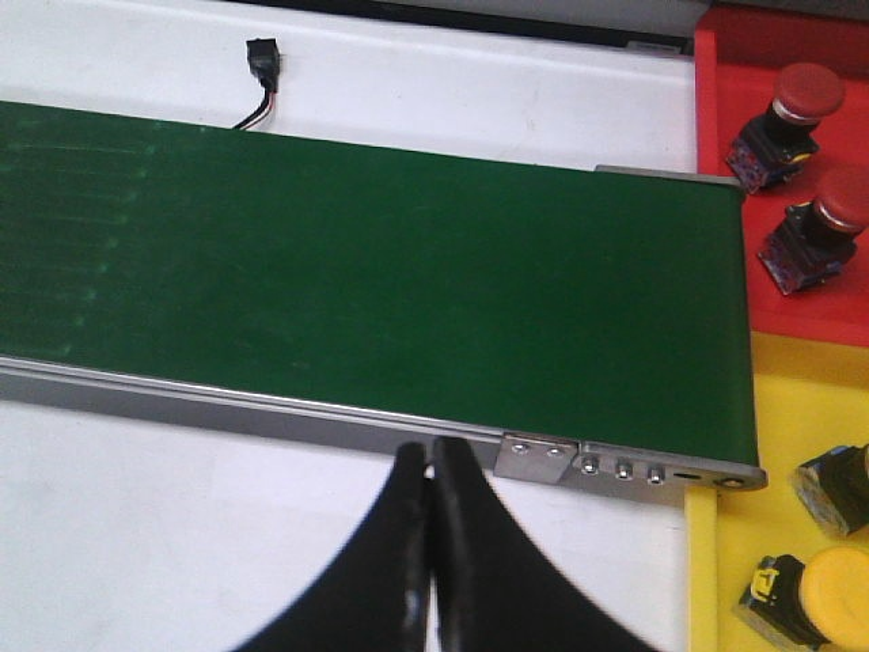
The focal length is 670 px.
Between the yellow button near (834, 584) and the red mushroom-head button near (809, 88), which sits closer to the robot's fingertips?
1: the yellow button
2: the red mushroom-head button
1

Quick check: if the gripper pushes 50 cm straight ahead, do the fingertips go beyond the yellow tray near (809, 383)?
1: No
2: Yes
2

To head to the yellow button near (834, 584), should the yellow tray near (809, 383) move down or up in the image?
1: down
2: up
1

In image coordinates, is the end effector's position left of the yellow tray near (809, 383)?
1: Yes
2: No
1

